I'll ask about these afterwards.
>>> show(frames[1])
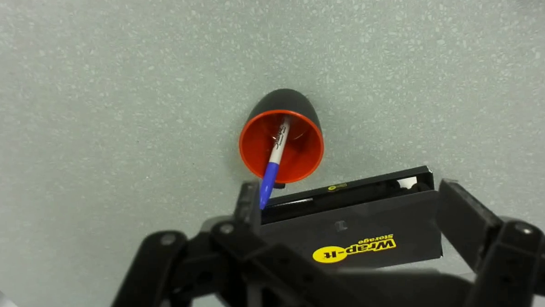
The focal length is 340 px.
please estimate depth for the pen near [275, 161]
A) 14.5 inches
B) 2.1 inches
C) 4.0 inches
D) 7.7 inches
A)
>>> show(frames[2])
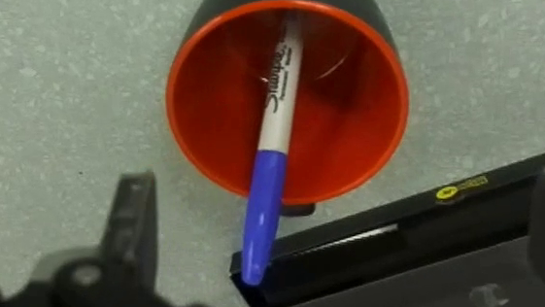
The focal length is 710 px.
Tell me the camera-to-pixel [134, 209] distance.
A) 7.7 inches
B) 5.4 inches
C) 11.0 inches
B)
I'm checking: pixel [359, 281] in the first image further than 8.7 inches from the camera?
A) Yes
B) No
B)
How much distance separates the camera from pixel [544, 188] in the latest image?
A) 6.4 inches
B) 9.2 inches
A)
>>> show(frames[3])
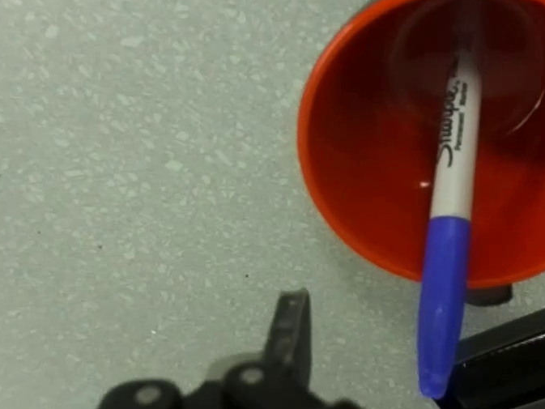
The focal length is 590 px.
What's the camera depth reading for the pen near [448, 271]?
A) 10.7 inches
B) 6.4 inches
B)
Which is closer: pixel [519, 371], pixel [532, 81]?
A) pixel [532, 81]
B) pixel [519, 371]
A)
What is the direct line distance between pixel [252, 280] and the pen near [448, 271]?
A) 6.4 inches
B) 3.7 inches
A)
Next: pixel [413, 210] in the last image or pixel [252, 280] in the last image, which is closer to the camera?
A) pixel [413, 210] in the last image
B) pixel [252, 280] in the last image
A)
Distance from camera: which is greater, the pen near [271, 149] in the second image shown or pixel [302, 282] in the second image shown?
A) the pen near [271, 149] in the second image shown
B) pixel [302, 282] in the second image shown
B)
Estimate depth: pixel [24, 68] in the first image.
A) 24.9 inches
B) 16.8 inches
B)
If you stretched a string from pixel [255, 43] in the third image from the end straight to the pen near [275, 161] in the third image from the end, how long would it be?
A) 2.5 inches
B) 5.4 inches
B)
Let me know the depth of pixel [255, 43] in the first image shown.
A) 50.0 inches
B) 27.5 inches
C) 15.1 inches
C)
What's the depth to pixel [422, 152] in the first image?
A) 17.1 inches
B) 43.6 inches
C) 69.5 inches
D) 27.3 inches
A)
